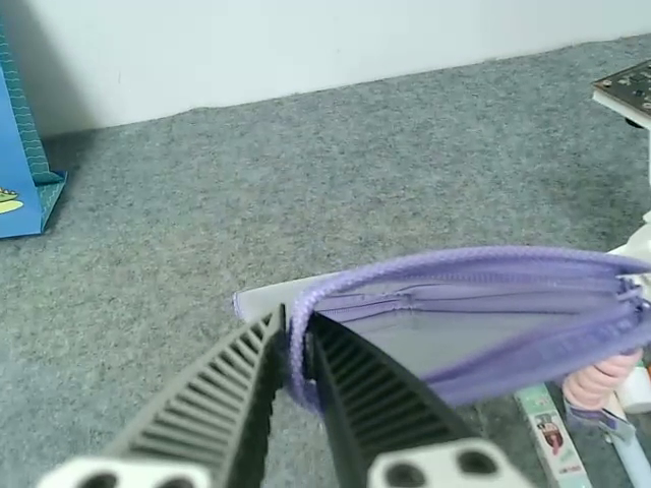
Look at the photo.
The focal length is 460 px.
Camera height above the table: 11.5 inches
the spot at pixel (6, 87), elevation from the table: 4.0 inches
